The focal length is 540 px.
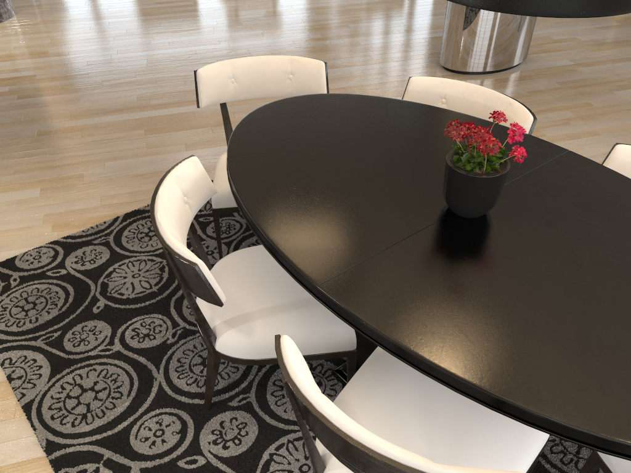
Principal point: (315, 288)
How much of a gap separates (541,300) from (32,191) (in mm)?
2967

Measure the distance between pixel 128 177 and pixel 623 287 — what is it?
2824 millimetres

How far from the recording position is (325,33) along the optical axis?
5357mm

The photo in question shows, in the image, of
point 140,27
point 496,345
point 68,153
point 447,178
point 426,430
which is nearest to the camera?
point 496,345

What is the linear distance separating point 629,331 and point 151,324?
1824 millimetres

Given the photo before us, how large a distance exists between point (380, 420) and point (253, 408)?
692 mm

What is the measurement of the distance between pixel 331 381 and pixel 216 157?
1.97 metres

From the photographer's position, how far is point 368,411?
156cm

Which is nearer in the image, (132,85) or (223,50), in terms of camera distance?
(132,85)

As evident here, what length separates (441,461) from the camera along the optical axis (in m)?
1.44

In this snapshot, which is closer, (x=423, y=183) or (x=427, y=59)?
(x=423, y=183)

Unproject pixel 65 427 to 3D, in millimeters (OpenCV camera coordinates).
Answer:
(-922, 512, 2008)

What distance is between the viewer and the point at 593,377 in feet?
4.02

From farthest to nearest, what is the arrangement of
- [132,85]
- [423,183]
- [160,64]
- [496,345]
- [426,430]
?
[160,64] > [132,85] > [423,183] > [426,430] > [496,345]

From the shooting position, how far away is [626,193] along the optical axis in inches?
70.5

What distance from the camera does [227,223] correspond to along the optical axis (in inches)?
116

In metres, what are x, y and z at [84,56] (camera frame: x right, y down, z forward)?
(-2.08, -2.09, 4.90)

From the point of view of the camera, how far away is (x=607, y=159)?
2006 mm

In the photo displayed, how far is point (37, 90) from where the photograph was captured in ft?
14.2

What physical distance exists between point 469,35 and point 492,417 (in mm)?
3755

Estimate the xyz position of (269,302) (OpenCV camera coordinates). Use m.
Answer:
(-0.16, 0.05, 1.88)

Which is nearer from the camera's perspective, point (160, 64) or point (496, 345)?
point (496, 345)

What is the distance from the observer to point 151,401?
6.85ft
